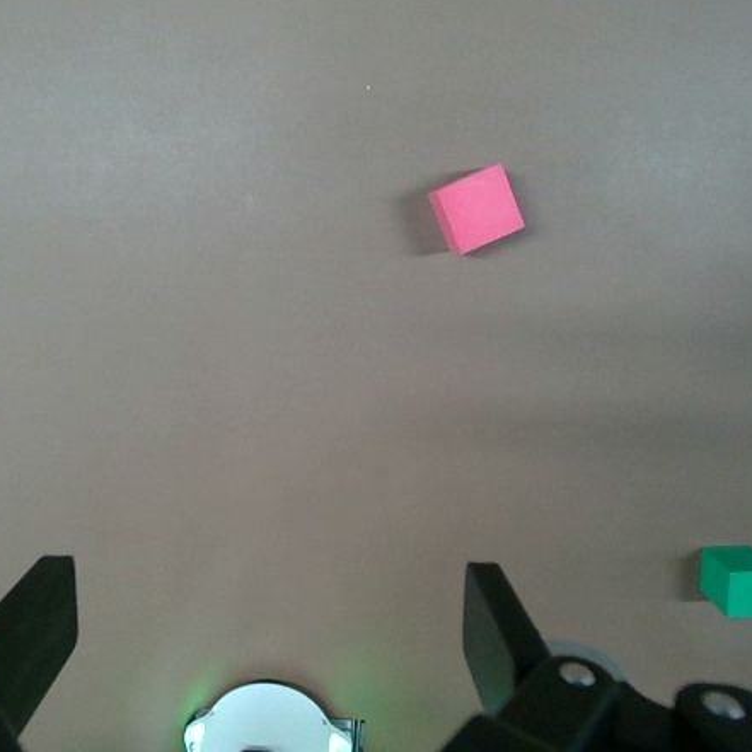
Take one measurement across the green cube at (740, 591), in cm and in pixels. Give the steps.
Actual size ≈ 7.0 cm
Edge pixels: (740, 546), (740, 618)
Size in the image = 618 - 546 = 72 px
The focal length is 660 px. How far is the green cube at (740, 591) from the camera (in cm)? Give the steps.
Distance = focal length × actual size / size in the image = 660 × 7.0 / 72 = 64.2 cm
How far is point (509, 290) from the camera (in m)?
0.640
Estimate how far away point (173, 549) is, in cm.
71.1
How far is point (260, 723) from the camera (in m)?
0.700
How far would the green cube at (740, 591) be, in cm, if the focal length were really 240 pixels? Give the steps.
Distance = focal length × actual size / size in the image = 240 × 7.0 / 72 = 23.3 cm
